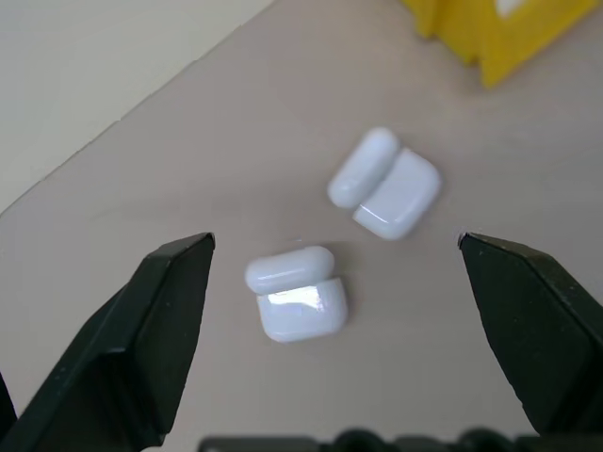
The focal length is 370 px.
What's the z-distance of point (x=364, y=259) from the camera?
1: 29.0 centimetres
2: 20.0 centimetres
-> 2
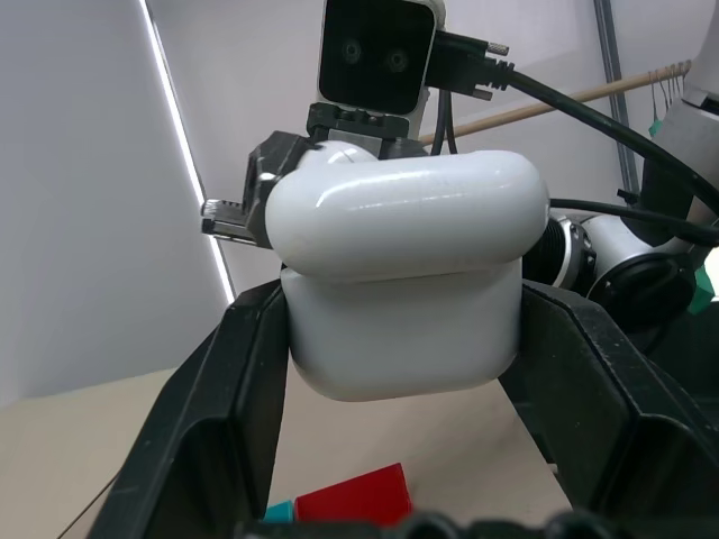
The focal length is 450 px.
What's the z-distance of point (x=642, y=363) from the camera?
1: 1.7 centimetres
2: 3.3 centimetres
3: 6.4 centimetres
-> 3
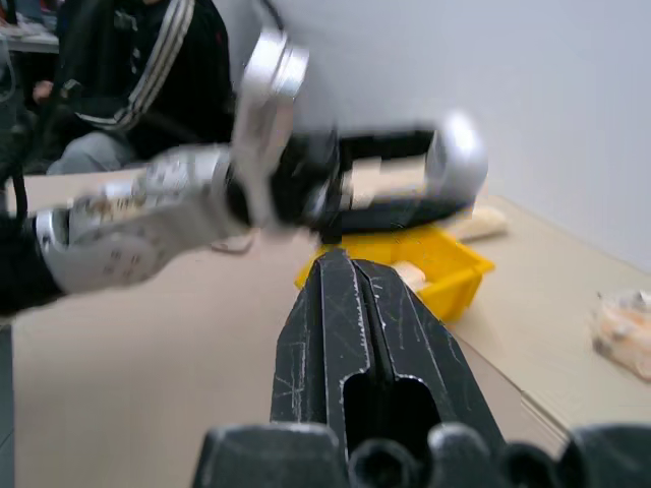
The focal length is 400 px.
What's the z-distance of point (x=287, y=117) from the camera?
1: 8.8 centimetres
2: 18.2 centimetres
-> 2
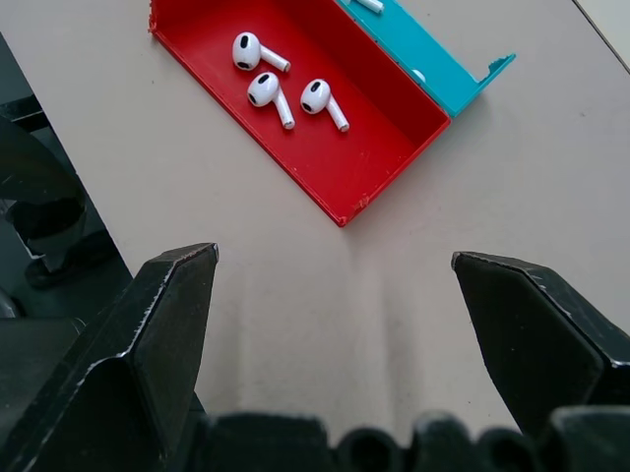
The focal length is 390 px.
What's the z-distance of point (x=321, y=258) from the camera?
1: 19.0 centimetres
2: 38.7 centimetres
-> 1
